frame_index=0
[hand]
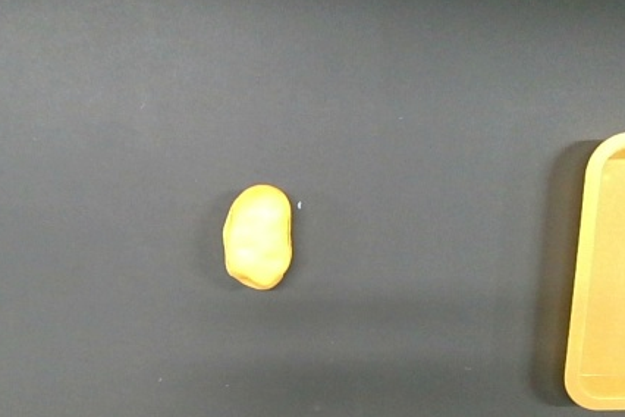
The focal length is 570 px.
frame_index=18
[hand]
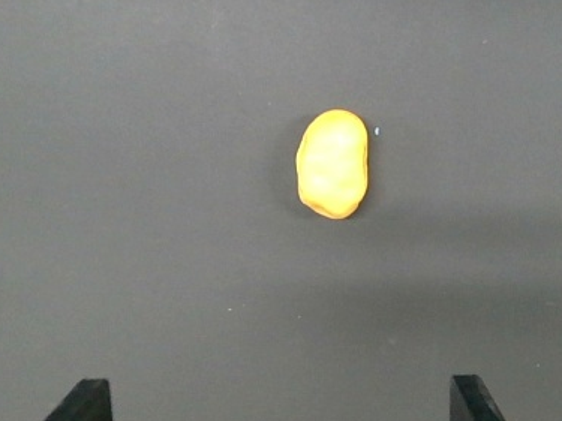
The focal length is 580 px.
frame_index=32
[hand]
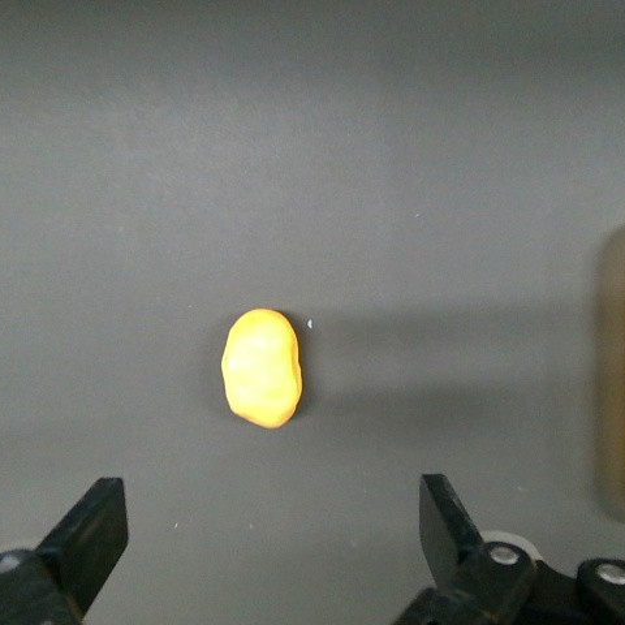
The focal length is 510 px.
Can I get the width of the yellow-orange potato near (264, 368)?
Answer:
6.0 cm
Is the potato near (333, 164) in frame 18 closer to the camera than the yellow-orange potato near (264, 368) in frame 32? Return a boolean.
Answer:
false
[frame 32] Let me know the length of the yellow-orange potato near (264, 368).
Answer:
9.1 cm
